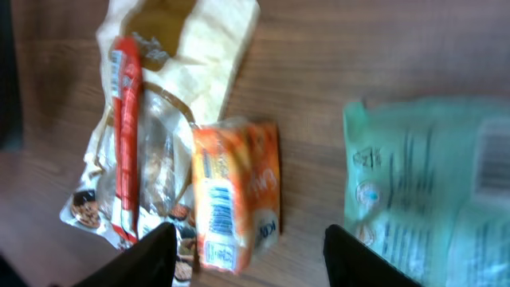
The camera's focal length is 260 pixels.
If this photo were rotated 90 degrees clockwise, would the barcode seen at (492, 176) end up nearer the top or bottom?
Answer:
bottom
Imagine a barrier running down the left edge of the frame. Which would be nearer to it sideways, the orange snack packet seen at (236, 164) or the barcode?
Answer:
the orange snack packet
Which sideways nudge to the teal packet seen at (427, 146) is the risky one with the orange snack packet seen at (236, 164) nearby, right or left from the camera's view?
Answer:
left
